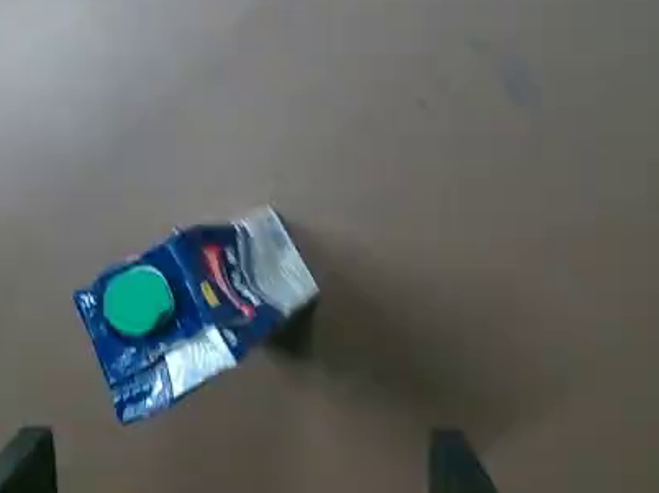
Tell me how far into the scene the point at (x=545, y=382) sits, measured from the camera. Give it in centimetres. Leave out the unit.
48.2

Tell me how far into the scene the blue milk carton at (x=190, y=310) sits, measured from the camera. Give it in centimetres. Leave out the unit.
30.6

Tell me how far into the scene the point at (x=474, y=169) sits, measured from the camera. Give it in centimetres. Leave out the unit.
46.9

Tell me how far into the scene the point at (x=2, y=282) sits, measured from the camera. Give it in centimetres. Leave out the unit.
51.7

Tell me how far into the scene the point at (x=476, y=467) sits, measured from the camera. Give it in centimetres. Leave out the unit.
12.4

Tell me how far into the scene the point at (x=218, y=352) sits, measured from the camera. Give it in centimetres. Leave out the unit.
30.3

